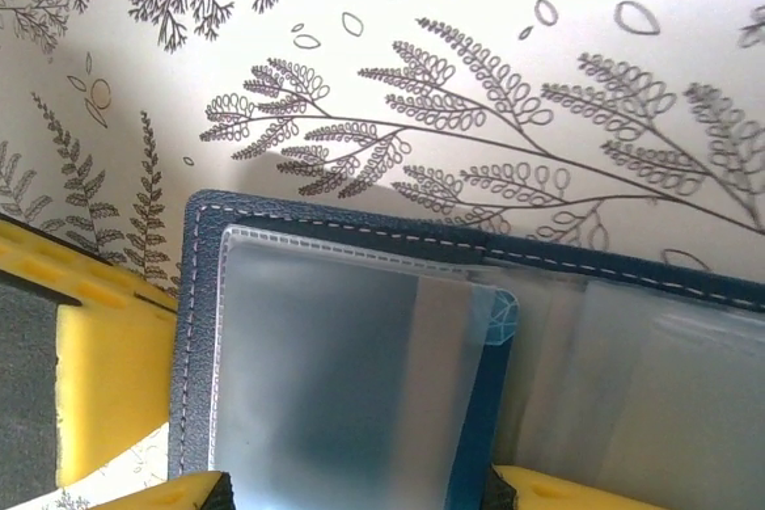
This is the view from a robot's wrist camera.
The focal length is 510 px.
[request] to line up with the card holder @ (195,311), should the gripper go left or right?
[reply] left
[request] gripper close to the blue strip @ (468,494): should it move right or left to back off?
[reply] left
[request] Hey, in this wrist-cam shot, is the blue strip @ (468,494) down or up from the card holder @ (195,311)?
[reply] down
